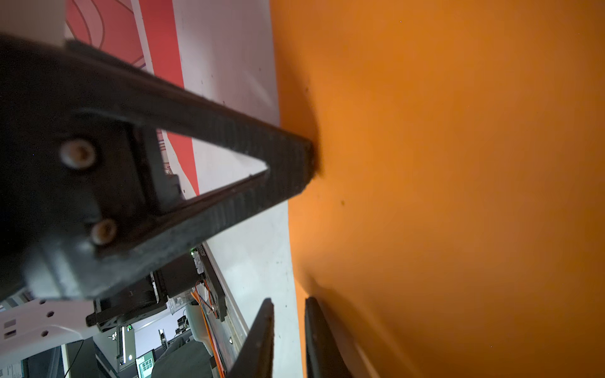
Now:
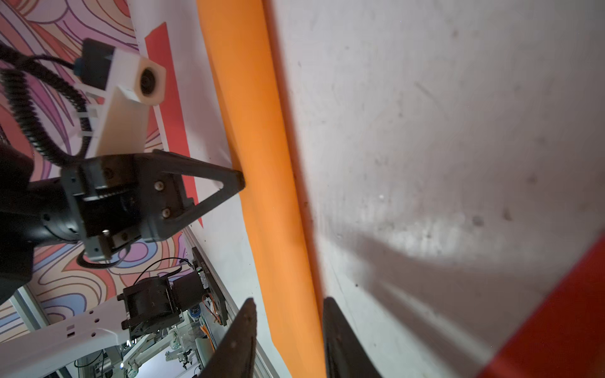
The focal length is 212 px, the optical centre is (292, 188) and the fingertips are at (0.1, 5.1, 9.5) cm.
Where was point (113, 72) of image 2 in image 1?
out of view
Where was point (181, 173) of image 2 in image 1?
[156, 123]
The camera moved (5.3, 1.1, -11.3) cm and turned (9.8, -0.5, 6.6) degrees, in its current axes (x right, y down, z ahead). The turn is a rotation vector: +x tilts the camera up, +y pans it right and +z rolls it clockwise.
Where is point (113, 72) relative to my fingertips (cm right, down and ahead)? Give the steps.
Same point in image 1: out of view, so can't triangulate
Depth by eye ~ 15.9 cm
Right of the camera ~ -13.4 cm
Down from the camera ~ -8.2 cm
Offset = (right, down, depth) - fingertips = (-13.4, -8.2, 15.9) - (0.1, 5.1, 9.5) = (-13.5, -13.3, 6.4) cm
Between the fingers? no
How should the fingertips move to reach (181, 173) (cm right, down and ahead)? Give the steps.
Same point in image 1: (156, 123)
Lens distortion: small
Corrected for the turn = (156, 123) rotated by (-9.8, 0.5, -6.6) degrees = (158, 176)
Disparity in x = 158 - 181 = -23 px
Pixels from centre = 158 - 292 = -134 px
Depth = (focal length * move right - pixels from centre * move ahead) / disparity = (212 * 5.3 - (-134) * (-11.3)) / (-23) = (1123.6 - 1514.2) / (-23) = -390.6 / (-23) = 17.0 cm
Right of the camera = (x - centre x) * depth / focal length = (181 - 292) * 17.0 / 212 = -8.9 cm
Down from the camera = (y - centre y) * depth / focal length = (173 - 188) * 17.0 / 212 = -1.2 cm
Offset = (right, down, depth) - fingertips = (-8.9, -1.2, 17.0) - (0.1, 5.1, 9.5) = (-9.0, -6.3, 7.5) cm
Between the fingers? no
